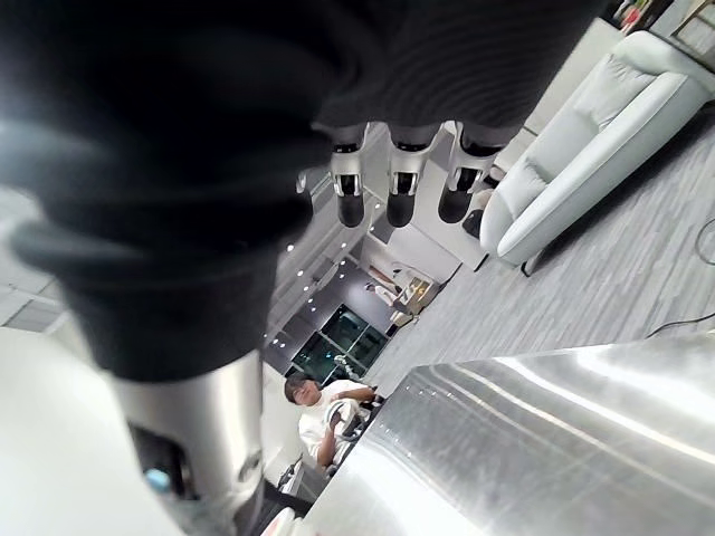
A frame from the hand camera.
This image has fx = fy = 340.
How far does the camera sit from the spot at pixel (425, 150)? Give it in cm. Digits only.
14.7

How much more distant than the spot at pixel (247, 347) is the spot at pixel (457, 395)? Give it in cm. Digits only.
35.8

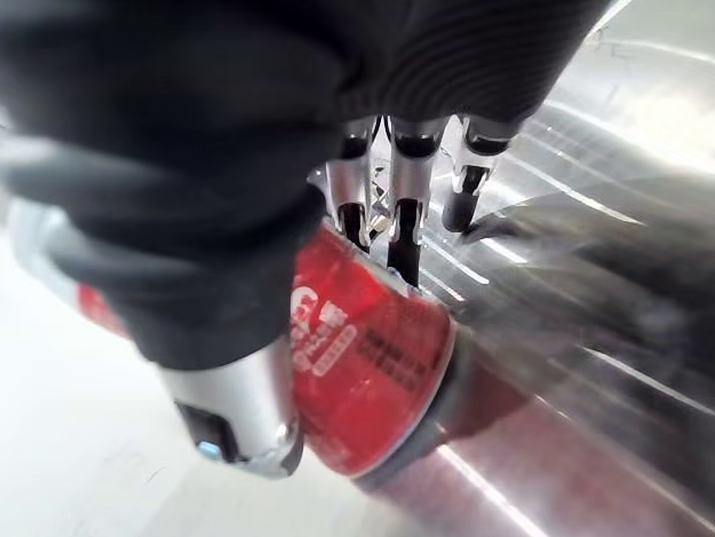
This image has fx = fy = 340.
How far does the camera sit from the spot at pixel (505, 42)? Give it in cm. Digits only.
7.0

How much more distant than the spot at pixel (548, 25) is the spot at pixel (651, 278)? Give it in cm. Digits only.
12.3

